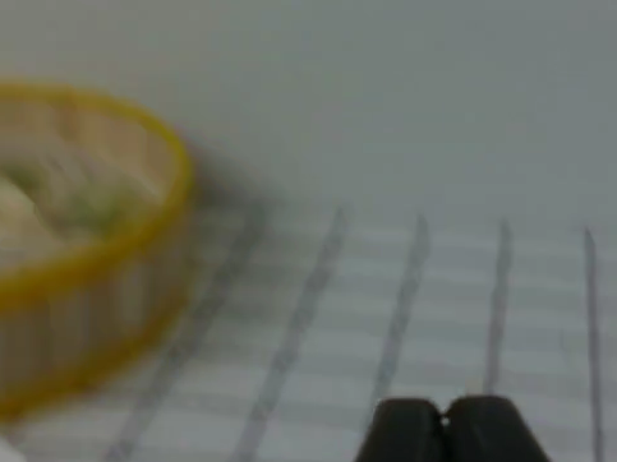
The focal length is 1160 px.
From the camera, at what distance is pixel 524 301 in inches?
23.15

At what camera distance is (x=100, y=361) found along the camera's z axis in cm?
51.4

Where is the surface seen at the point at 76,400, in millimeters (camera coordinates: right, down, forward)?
(-99, 72, 512)

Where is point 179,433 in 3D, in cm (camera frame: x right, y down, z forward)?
(-5.3, 8.4, 49.0)

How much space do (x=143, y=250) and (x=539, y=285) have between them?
0.214m

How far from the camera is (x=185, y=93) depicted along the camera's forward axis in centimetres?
65.2

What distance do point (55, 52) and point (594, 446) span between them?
0.365m

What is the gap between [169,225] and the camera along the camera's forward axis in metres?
0.529

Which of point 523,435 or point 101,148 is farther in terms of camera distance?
point 101,148

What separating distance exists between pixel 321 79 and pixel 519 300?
0.530ft

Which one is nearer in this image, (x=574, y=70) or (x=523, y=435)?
(x=523, y=435)

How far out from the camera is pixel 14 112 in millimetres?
653

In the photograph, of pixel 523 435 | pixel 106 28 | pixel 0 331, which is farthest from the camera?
pixel 106 28

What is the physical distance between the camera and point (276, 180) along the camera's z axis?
0.669m

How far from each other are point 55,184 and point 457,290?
0.214 m

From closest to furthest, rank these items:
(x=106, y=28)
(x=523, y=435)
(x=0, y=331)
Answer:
(x=523, y=435)
(x=0, y=331)
(x=106, y=28)

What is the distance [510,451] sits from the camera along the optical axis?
10.0cm

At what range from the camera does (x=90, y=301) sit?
19.41 inches

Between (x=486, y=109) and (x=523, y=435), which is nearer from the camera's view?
(x=523, y=435)

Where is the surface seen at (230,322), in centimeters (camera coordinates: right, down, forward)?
(-3.7, 4.4, 56.8)

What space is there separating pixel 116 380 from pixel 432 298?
0.538 feet

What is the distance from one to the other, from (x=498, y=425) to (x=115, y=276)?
15.92 inches

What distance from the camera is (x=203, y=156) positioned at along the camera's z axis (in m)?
0.671
